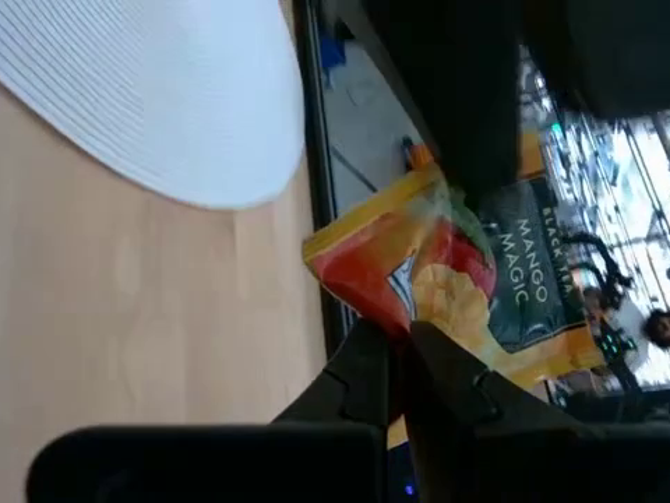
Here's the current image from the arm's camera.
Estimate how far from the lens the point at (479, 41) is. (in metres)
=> 0.102m
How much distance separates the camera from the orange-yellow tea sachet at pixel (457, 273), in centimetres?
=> 10.8cm
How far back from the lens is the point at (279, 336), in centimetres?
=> 33.7cm
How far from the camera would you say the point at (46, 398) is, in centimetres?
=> 18.4cm
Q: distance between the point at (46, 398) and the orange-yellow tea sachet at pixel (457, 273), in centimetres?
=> 17.3cm
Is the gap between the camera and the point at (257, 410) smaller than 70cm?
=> Yes
